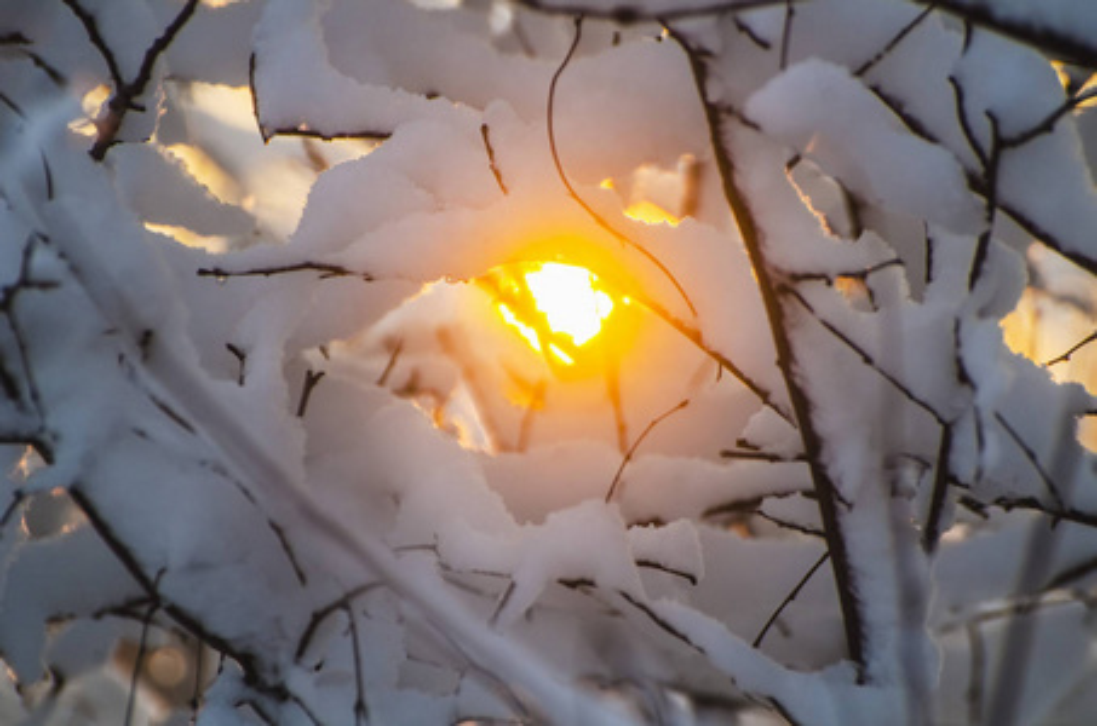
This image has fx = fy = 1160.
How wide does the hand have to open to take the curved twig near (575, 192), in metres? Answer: Roughly 0.003 metres.
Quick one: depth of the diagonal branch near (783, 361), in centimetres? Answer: Somewhere near 69.5 centimetres.
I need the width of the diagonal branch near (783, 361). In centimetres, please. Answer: roughly 1.2 centimetres
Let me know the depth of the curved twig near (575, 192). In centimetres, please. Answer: 73.6 centimetres or so.
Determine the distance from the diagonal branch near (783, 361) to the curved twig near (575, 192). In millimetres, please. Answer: Roughly 169 millimetres in a straight line.
